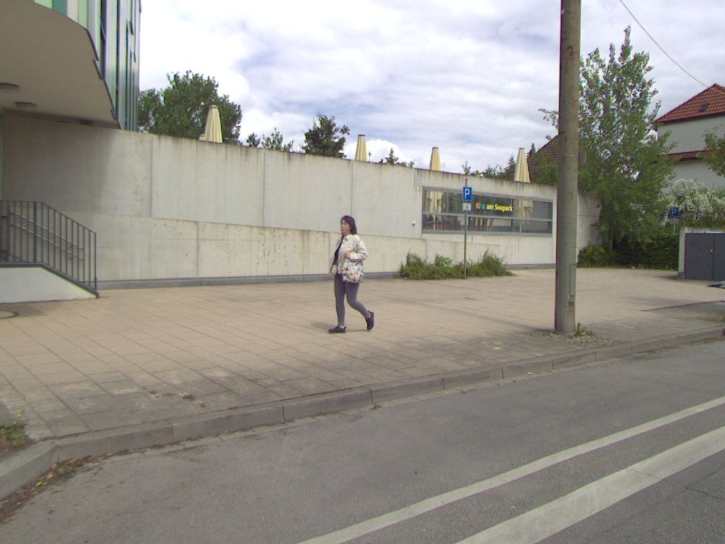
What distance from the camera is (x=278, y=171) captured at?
55.3 ft

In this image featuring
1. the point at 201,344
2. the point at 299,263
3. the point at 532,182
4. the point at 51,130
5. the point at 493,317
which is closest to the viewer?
the point at 201,344

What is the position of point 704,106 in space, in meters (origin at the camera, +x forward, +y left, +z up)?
(43.55, -23.63, 11.05)

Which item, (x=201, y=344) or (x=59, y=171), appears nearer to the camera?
(x=201, y=344)

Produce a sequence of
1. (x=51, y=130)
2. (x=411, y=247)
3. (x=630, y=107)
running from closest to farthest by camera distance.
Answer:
1. (x=51, y=130)
2. (x=411, y=247)
3. (x=630, y=107)

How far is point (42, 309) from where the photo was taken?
29.4 ft

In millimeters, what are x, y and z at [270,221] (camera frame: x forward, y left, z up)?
(16789, 2528, 1325)

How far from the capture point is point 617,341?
9.20m

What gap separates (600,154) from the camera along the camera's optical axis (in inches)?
1090

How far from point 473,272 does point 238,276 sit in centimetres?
831

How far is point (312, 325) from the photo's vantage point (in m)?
8.82

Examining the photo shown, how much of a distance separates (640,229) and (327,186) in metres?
16.7

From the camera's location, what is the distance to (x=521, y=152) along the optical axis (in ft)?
99.2

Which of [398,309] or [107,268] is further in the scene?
[107,268]

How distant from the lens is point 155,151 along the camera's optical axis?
47.5ft

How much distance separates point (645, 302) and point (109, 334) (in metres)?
11.4

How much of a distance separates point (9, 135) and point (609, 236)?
24.1 metres

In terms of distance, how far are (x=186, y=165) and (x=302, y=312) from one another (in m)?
6.92

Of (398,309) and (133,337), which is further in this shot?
(398,309)

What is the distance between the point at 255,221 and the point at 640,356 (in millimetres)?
10512

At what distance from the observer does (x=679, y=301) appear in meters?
14.7

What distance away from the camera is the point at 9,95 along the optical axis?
1146 centimetres

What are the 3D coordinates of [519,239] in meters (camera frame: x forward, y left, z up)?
(24.77, -6.19, 1.23)
